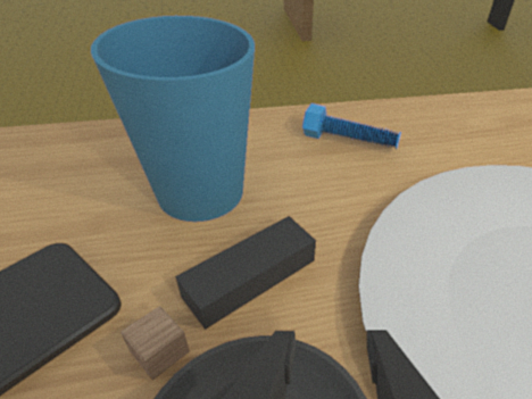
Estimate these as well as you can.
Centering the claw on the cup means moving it 8 centimetres to the left and 8 centimetres up.
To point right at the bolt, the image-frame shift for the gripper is up.
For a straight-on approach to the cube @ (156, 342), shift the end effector 8 centimetres to the left and 2 centimetres down.
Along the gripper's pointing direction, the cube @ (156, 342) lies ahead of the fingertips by 4 centimetres.
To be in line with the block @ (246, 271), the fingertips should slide 5 centimetres to the left.
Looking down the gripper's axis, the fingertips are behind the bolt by 22 centimetres.
